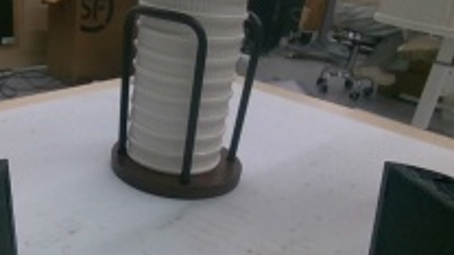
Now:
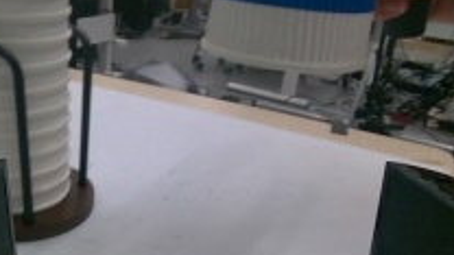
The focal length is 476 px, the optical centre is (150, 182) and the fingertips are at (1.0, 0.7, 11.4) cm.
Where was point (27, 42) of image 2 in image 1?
[213, 17]
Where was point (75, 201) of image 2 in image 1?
[223, 173]
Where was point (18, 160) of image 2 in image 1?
[186, 123]
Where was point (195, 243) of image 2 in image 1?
[337, 225]
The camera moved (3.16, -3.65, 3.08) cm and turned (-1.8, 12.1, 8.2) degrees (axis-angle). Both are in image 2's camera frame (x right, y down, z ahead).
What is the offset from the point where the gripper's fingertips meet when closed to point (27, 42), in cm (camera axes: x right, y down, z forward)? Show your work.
Same point in image 1: (213, 17)
Lens distortion: small
Without the rotation = (213, 17) rotated by (1.8, -12.1, -8.2) degrees = (87, 0)
Parallax in x = 87 - 27 = 60 px
Pixels from centre = 87 - 150 = -63 px
Depth = (focal length · move right - pixels from centre · move ahead) / parallax = (476 · 3.16 - (-63) · 3.08) / 60 = (1504.16 - (-194.04)) / 60 = 1698.2 / 60 = 28.3 cm
Right of the camera ≈ -7.4 cm
Down from the camera ≈ -8.4 cm
From the fingertips = (right, down, depth) - fingertips = (-7.4, -8.4, 28.3) - (1.0, 0.7, 11.4) = (-8.4, -9.1, 16.9) cm
Between the fingers? no
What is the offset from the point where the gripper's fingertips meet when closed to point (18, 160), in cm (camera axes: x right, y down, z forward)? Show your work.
Same point in image 1: (186, 123)
Lens distortion: small
Without the rotation = (186, 123) rotated by (1.8, -12.1, -8.2) degrees = (75, 110)
Parallax in x = 75 - 18 = 57 px
Pixels from centre = 75 - 150 = -75 px
Depth = (focal length · move right - pixels from centre · move ahead) / parallax = (476 · 3.16 - (-75) · 3.08) / 57 = (1504.16 - (-231)) / 57 = 1735.16 / 57 = 30.4 cm
Right of the camera = (x - centre x) · depth / focal length = (18 - 150) · 30.4 / 476 = -8.4 cm
Down from the camera = (y - centre y) · depth / focal length = (160 - 182) · 30.4 / 476 = -1.4 cm
From the fingertips = (right, down, depth) - fingertips = (-8.4, -1.4, 30.4) - (1.0, 0.7, 11.4) = (-9.4, -2.1, 19.0) cm
Between the fingers? no
